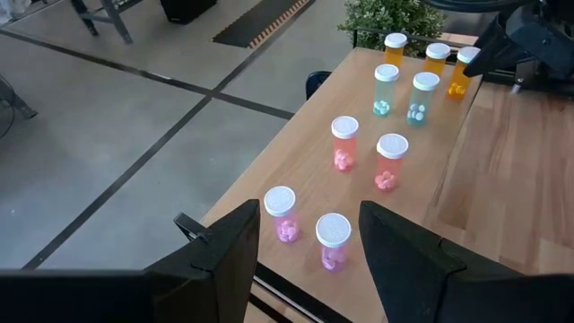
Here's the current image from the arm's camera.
Q1. Out of the spot at pixel (189, 165) and the spot at pixel (117, 88), which is closer in? Reply in plain English.
A1. The closer one is the spot at pixel (189, 165).

Q2. What distance is the spot at pixel (73, 194) from the camera at? Reply in plain English.
A2. Roughly 1.72m from the viewpoint.

Q3. how much further is the spot at pixel (81, 173) than the spot at pixel (546, 47) from the cam
Reply in plain English.
A3. Depth difference is 1.55m.

Q4. If I drew a straight line from the spot at pixel (189, 165) to the spot at pixel (91, 131), how long would it be? Reply in plain English.
A4. Best guess: 0.93m.

